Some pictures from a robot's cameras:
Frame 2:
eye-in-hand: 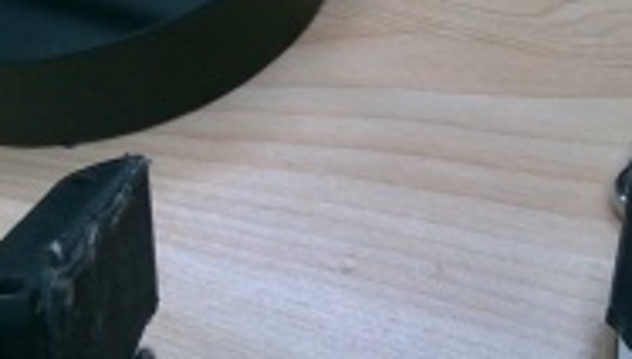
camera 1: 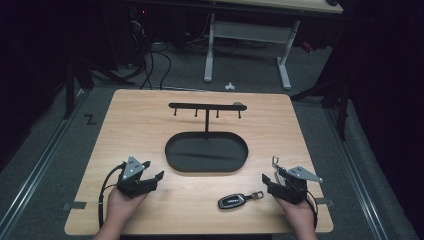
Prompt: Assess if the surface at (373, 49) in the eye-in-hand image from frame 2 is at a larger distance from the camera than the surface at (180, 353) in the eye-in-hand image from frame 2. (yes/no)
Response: yes

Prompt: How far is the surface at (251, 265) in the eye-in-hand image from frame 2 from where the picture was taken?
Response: 16.4cm

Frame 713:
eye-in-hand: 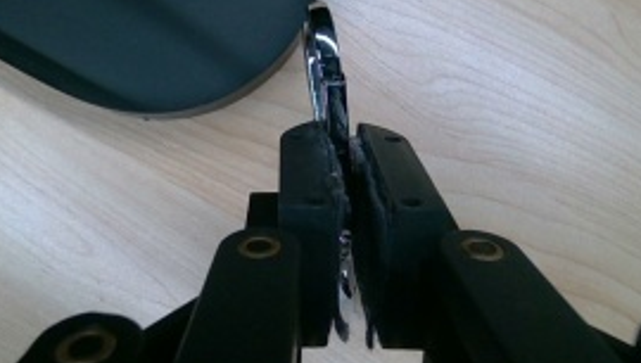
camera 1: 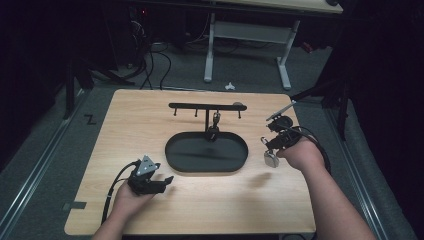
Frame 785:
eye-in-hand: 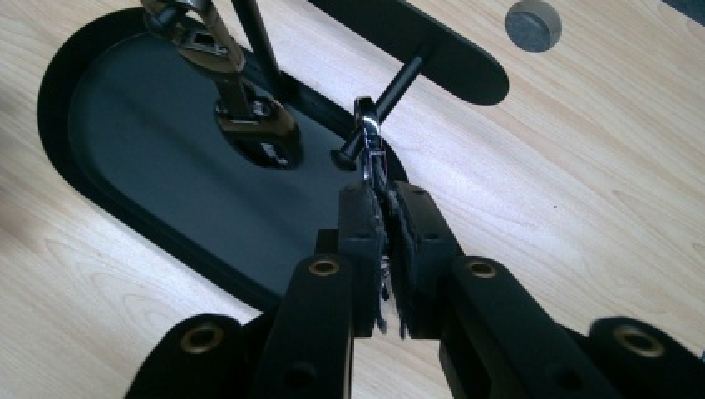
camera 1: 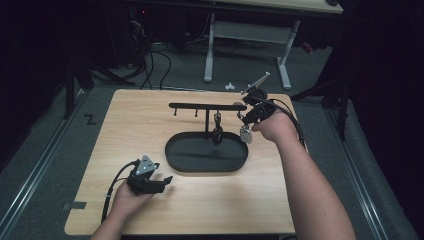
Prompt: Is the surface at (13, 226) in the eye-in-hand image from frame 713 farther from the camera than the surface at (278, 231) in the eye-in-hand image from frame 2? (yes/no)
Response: yes

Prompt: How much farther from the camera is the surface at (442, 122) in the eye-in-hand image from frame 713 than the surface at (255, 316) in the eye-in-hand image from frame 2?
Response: 9.4cm

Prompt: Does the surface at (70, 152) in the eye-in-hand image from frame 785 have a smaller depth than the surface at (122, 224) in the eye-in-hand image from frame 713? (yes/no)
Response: no

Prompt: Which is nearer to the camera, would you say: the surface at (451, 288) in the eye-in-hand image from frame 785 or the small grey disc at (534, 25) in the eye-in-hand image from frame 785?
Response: the surface at (451, 288) in the eye-in-hand image from frame 785

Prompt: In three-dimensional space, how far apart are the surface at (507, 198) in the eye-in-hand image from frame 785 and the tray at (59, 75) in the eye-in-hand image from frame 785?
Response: 36.0cm

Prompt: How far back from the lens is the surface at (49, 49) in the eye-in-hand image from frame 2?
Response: 21.9cm

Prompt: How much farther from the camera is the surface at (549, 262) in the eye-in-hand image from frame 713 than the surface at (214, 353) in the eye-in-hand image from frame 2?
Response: 10.4cm

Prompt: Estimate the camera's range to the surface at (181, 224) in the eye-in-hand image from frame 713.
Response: 24.2cm

